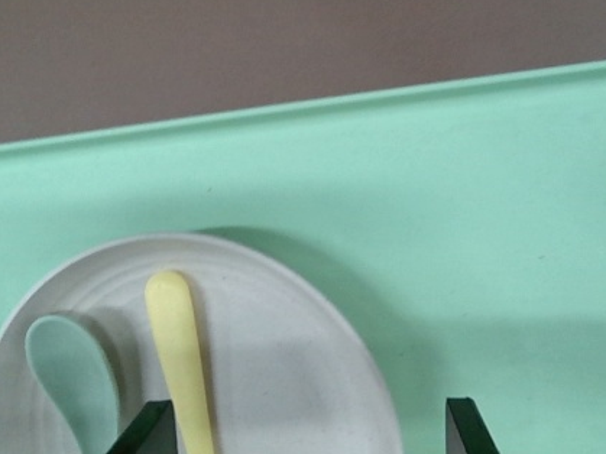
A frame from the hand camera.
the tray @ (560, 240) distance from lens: 23.7 centimetres
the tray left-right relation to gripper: Right
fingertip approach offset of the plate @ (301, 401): 8.7 centimetres
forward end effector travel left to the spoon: 8.6 centimetres
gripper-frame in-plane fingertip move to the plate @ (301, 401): 0.9 centimetres to the left / 3.6 centimetres down
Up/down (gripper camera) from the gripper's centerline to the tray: Up
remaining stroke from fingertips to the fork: 8.6 centimetres
